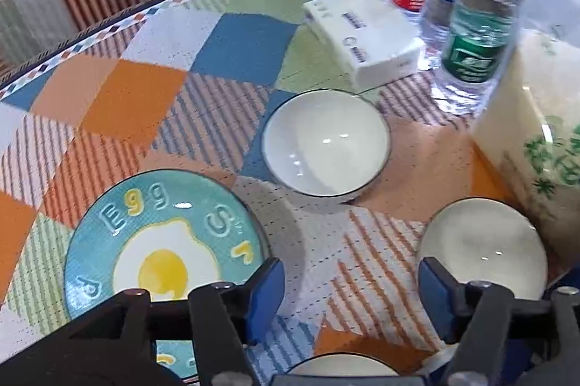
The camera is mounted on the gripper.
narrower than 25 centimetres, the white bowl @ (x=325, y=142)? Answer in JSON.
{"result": true}

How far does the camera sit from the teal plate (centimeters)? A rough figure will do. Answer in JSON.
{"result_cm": 35}

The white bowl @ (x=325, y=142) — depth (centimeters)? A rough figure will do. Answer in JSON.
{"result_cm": 41}

